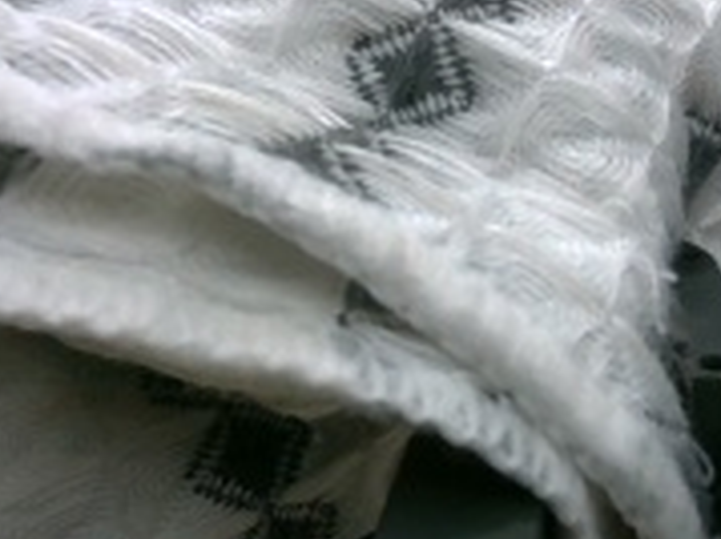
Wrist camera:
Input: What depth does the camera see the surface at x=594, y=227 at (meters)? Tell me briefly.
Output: 0.076 meters, roughly.
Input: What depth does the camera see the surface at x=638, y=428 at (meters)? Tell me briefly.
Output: 0.066 meters, roughly.
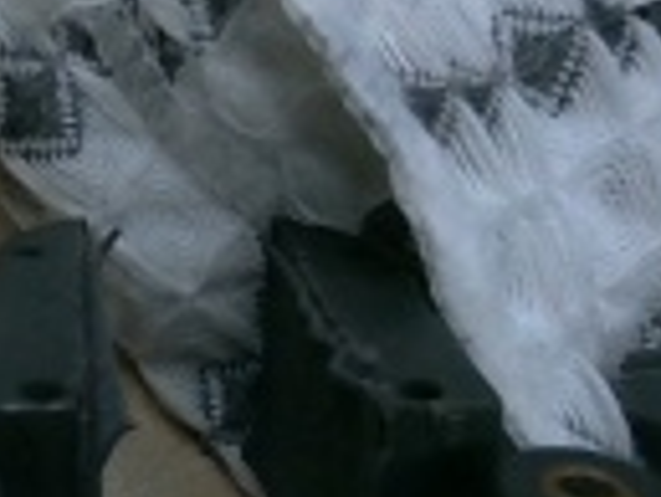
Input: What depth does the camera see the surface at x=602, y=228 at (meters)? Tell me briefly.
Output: 0.095 meters, roughly.
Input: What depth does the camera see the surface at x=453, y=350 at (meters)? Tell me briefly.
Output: 0.080 meters, roughly.
